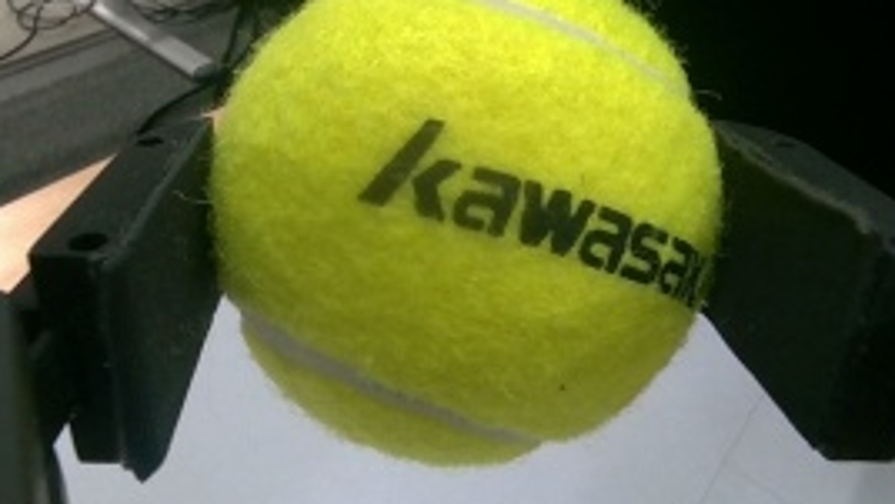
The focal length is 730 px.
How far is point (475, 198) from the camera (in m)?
0.064
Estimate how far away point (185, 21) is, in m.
1.985
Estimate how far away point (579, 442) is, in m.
0.335
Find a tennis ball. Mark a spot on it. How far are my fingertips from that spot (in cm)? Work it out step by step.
Where the fingertips would meet: pixel (441, 202), depth ≈ 10.8 cm
Tennis ball: pixel (465, 168), depth ≈ 6.3 cm
Ahead = object depth − fingertip depth = 6.3 − 10.8 = -4.5 cm
Right of the fingertips ≈ 0.0 cm
Down from the fingertips ≈ -0.1 cm
Straight-line distance = √(ahead² + right² + down²) = √((-4.5)² + 0.0² + (-0.1)²) = 4.5 cm
